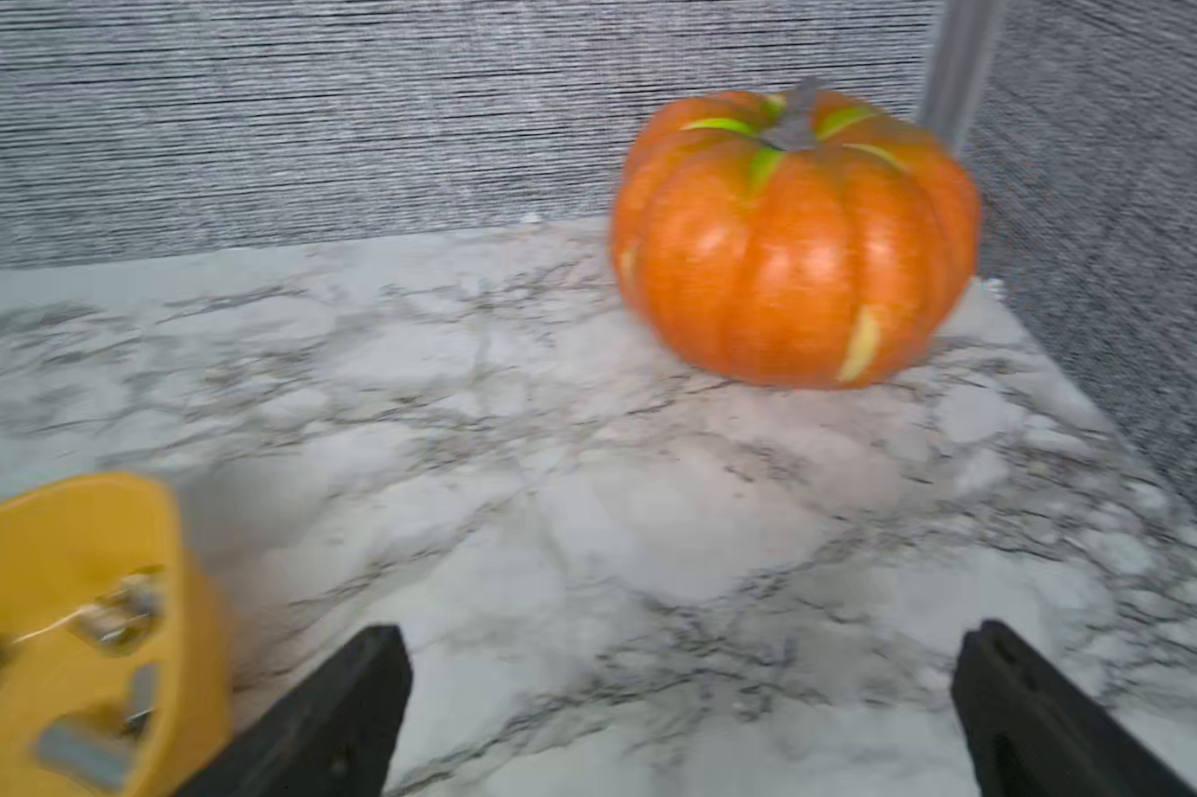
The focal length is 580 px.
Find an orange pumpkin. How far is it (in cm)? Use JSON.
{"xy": [789, 249], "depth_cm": 28.9}
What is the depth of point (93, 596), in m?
0.266
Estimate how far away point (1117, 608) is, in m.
0.278
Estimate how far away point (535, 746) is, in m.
0.238
